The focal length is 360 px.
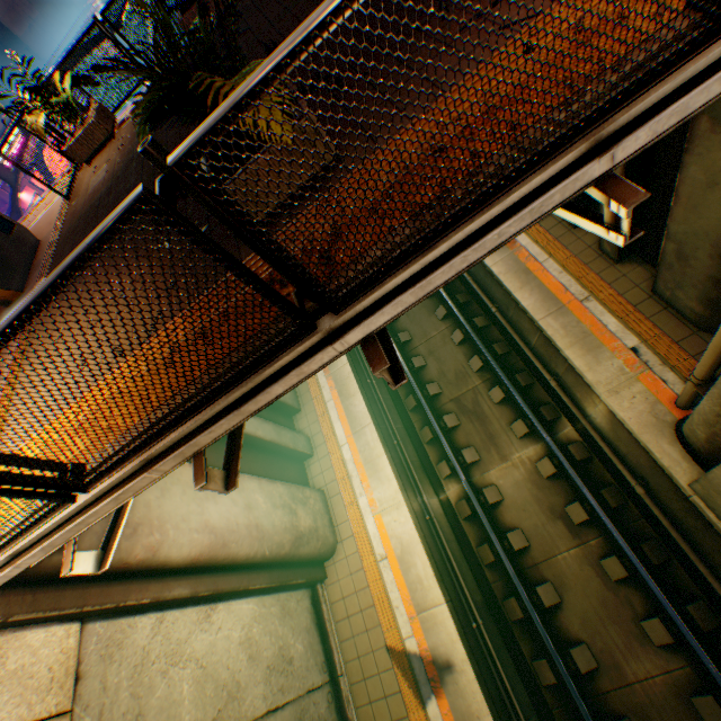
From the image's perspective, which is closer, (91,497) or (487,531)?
(91,497)

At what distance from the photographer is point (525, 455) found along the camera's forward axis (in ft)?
26.8

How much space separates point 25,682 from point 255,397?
420cm

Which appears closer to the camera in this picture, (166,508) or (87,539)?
(87,539)

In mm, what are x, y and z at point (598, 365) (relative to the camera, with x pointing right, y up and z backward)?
(4655, -99, -7043)

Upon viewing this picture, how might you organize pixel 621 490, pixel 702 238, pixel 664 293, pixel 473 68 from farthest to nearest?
pixel 621 490 → pixel 664 293 → pixel 702 238 → pixel 473 68

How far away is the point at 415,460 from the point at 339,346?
24.7ft

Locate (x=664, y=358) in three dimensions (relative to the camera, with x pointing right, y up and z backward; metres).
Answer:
(5.51, 0.03, -6.54)

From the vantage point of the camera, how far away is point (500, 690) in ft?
20.9

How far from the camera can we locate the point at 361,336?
241 centimetres

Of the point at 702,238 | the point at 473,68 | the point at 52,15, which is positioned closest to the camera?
the point at 473,68

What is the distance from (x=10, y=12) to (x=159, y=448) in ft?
177

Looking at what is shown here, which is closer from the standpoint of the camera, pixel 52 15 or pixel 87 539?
pixel 87 539

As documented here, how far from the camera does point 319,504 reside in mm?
8453

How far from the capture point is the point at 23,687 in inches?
144

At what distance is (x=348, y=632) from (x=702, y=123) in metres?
9.81

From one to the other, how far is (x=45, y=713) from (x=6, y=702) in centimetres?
40

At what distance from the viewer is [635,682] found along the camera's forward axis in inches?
237

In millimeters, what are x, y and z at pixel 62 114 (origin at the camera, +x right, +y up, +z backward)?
(-6122, 5057, -7406)

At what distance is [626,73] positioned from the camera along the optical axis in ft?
5.69

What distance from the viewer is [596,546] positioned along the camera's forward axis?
6.94m

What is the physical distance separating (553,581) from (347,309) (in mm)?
7665

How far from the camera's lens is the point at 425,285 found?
225cm
